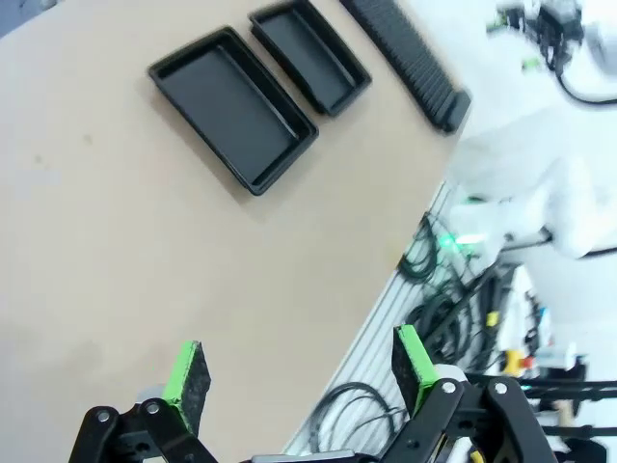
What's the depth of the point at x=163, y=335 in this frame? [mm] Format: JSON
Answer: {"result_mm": 318}
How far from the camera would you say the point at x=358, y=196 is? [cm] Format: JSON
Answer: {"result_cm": 50.5}
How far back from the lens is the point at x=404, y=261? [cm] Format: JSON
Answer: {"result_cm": 75.2}
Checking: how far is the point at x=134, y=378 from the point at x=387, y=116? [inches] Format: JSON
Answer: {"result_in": 21.6}
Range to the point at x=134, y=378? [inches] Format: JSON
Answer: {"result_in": 11.5}
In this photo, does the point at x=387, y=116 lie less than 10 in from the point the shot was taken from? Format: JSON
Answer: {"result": false}
